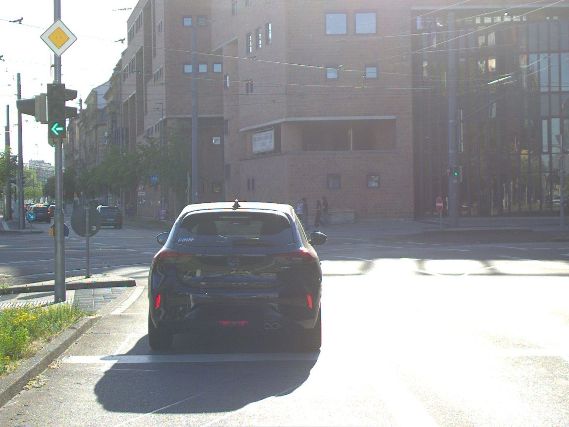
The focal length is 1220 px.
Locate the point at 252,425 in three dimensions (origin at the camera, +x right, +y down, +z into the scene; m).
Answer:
(-0.22, 1.42, 8.24)

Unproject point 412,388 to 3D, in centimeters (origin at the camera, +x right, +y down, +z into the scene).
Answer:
(102, 139, 974)

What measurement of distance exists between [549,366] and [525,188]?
62448 mm

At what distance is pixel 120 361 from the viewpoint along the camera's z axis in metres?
11.2

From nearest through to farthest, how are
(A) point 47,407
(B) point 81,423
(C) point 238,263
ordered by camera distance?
(B) point 81,423 → (A) point 47,407 → (C) point 238,263

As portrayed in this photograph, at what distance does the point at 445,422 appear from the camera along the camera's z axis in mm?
8262

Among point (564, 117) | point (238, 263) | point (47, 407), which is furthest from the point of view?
point (564, 117)

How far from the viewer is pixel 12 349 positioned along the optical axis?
35.2ft

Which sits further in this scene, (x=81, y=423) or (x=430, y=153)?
(x=430, y=153)

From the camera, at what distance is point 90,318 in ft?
47.4

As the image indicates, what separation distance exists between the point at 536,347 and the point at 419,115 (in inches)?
2468

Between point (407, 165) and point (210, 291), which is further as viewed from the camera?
point (407, 165)

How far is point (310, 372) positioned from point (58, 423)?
296 centimetres

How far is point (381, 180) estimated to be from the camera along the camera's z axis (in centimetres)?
7600

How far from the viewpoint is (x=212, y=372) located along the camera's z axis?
10.6m

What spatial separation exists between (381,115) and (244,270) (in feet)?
210

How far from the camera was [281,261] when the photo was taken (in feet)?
37.2

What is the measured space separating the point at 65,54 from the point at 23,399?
386 inches

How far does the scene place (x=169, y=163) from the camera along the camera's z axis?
79.3m

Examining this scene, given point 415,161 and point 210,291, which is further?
point 415,161

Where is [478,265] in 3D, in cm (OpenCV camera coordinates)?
(431, 116, 2719)

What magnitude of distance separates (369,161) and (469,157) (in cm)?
609

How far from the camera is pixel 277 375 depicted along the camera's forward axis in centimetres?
1057
